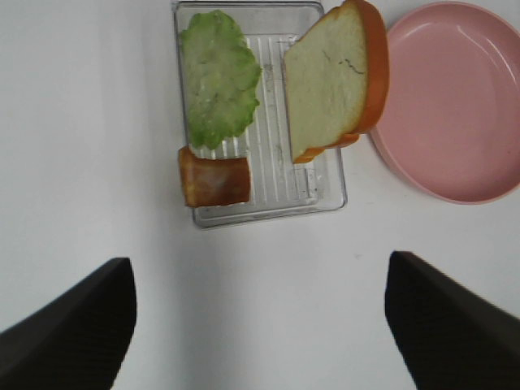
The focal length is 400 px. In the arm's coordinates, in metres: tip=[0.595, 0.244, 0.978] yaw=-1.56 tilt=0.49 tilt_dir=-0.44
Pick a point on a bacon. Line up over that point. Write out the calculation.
Bacon: at (212, 182)
Spot straight below the gripper: (190, 231)
Error right in the picture ≈ 0.018 m
Error up in the picture ≈ 0.045 m
Picture right, in the arm's axes = (cos(yaw), sin(yaw)) = (cos(-1.56), sin(-1.56)) = (0.011, -1.000)
Picture up, in the arm's axes = (-sin(yaw), cos(yaw)) = (1.000, 0.011)
Move = error right × picture right + error up × picture up = 0.018 × (0.011, -1.000) + 0.045 × (1.000, 0.011) = (0.045, -0.018) m
New position = tip + move = (0.595, 0.244) + (0.045, -0.018) = (0.640, 0.226) m
Distance to move = √(0.045² + (-0.018)²) = 0.048 m
Lined up already (within 0.02 m)? 0.048 ≥ 0.02, so no
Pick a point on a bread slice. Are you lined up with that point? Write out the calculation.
Bread slice: at (336, 67)
Spot straight below the gripper: (190, 231)
Error right in the picture ≈ 0.096 m
Error up in the picture ≈ 0.128 m
Picture right, in the arm's axes = (cos(yaw), sin(yaw)) = (cos(-1.56), sin(-1.56)) = (0.011, -1.000)
Picture up, in the arm's axes = (-sin(yaw), cos(yaw)) = (1.000, 0.011)
Move = error right × picture right + error up × picture up = 0.096 × (0.011, -1.000) + 0.128 × (1.000, 0.011) = (0.129, -0.095) m
New position = tip + move = (0.595, 0.244) + (0.129, -0.095) = (0.724, 0.149) m
Distance to move = √(0.129² + (-0.095)²) = 0.160 m
Lined up (within 0.02 m)? 0.160 ≥ 0.02, so no
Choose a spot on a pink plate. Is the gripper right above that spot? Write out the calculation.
Pink plate: at (447, 133)
Spot straight below the gripper: (190, 231)
Error right in the picture ≈ 0.265 m
Error up in the picture ≈ 0.103 m
Picture right, in the arm's axes = (cos(yaw), sin(yaw)) = (cos(-1.56), sin(-1.56)) = (0.011, -1.000)
Picture up, in the arm's axes = (-sin(yaw), cos(yaw)) = (1.000, 0.011)
Move = error right × picture right + error up × picture up = 0.265 × (0.011, -1.000) + 0.103 × (1.000, 0.011) = (0.106, -0.264) m
New position = tip + move = (0.595, 0.244) + (0.106, -0.264) = (0.701, -0.020) m
Distance to move = √(0.106² + (-0.264)²) = 0.284 m
Lined up (within 0.02 m)? 0.284 ≥ 0.02, so no
